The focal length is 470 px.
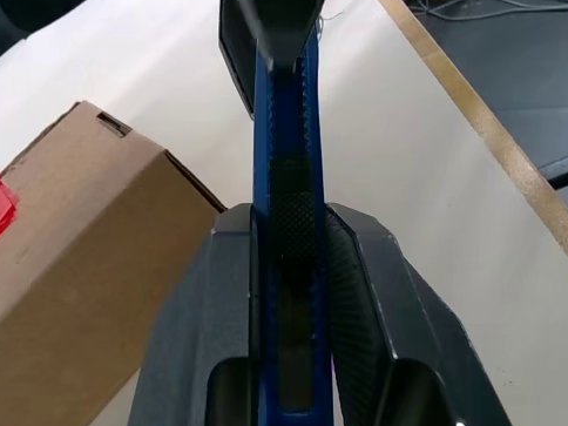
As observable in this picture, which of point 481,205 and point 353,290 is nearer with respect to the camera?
point 353,290

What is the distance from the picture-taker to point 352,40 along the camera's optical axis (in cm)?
29.5

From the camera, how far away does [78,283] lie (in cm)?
14.7

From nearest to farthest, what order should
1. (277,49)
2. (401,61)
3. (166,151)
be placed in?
(277,49)
(166,151)
(401,61)

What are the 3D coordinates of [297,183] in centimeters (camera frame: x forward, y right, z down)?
(9.3, 0.3, -0.6)

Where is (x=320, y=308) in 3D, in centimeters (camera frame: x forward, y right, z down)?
(8.4, 0.6, 1.7)

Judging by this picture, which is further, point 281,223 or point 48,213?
point 48,213

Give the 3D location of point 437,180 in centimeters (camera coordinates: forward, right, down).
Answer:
(19.7, 6.4, -1.4)

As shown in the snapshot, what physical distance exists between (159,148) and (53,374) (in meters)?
0.09

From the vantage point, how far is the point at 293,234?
0.09m

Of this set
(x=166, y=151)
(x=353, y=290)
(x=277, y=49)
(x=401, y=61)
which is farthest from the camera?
(x=401, y=61)

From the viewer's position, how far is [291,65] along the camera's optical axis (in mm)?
101

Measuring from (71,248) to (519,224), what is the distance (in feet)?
0.50

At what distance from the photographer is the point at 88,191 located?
15.3 centimetres

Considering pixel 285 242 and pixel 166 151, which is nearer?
pixel 285 242

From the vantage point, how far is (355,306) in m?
0.07

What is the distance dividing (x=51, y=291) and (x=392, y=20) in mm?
250

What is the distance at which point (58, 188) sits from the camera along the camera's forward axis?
0.17 metres

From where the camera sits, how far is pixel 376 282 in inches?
2.70

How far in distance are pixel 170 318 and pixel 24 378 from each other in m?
0.12

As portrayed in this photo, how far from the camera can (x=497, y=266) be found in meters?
0.16

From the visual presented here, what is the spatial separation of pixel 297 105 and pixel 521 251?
0.10m
